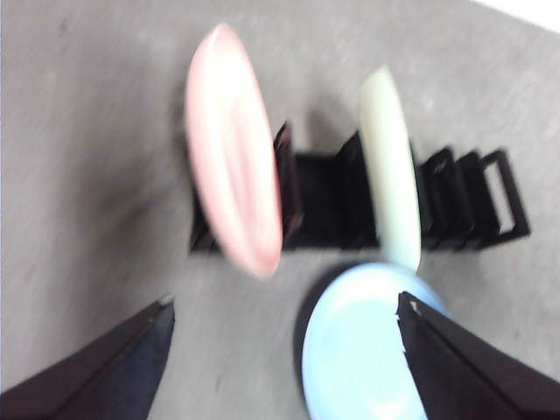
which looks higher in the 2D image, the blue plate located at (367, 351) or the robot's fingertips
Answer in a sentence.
In the 2D image, the robot's fingertips appear higher than the blue plate located at (367, 351).
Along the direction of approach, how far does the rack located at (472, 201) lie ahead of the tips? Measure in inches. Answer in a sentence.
The approach-axis offset between the TCP and the rack located at (472, 201) is 14.3 inches.
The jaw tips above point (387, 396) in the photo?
Yes.
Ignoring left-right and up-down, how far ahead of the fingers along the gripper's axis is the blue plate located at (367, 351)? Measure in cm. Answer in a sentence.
The blue plate located at (367, 351) lies ahead of the gripper tips, along the gripper axis, by 23.6 centimetres.
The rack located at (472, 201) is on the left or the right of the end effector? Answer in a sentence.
In this image, the rack located at (472, 201) sits on the gripper's right.
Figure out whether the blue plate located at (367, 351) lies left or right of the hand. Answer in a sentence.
Horizontally, the blue plate located at (367, 351) is offset from the gripper to the right.
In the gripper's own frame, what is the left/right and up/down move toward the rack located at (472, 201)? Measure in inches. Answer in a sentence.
The sideways and vertical offset from the gripper's axis to the rack located at (472, 201) is 9.0 inches right and 3.6 inches down.
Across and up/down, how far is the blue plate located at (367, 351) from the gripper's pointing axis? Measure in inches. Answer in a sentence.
The alignment correction needed for the blue plate located at (367, 351) in the gripper's frame is 3.3 inches right and 8.5 inches down.
